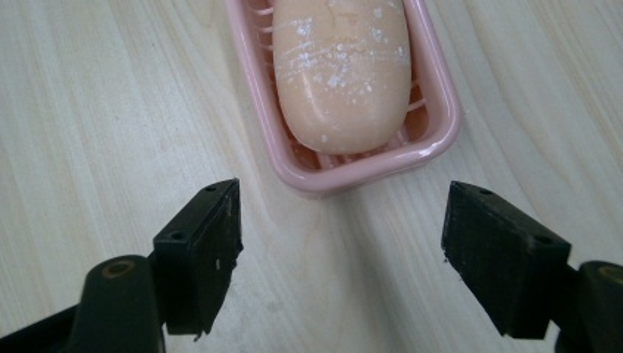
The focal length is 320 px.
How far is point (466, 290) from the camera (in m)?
0.159
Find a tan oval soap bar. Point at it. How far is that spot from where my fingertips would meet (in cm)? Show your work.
Where the fingertips would meet: at (336, 194), depth ≈ 11.2 cm
Tan oval soap bar: at (340, 38), depth ≈ 12.6 cm
Forward = object depth − fingertip depth = 12.6 − 11.2 = 1.4 cm
Right of the fingertips ≈ 0.3 cm
Down from the fingertips ≈ -6.1 cm
Distance = √(forward² + right² + down²) = √(1.4² + 0.3² + (-6.1)²) = 6.3 cm
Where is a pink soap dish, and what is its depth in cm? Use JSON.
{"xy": [319, 172], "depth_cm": 13.5}
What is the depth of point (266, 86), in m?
0.140
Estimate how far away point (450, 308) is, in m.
0.158
